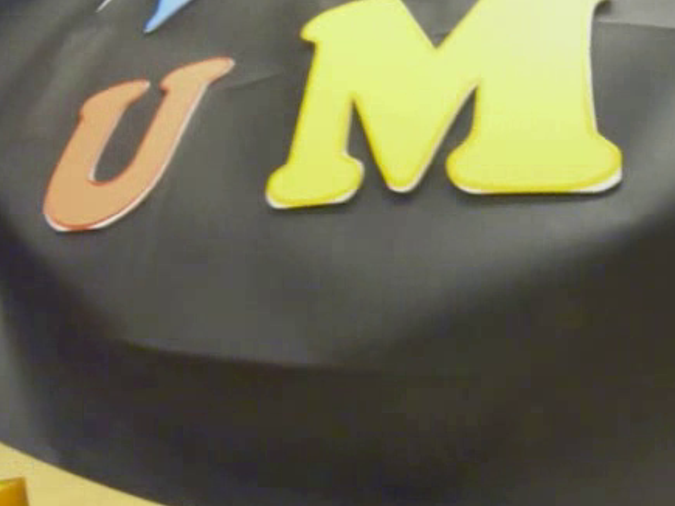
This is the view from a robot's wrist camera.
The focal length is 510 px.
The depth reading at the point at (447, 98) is 44.7 cm.
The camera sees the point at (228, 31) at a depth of 67.6 cm.
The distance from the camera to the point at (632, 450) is 30.6 cm.
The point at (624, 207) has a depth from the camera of 34.2 cm.
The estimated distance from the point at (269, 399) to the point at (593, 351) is 29.5 cm.
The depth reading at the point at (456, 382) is 37.7 cm.
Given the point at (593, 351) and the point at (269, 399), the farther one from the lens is the point at (269, 399).
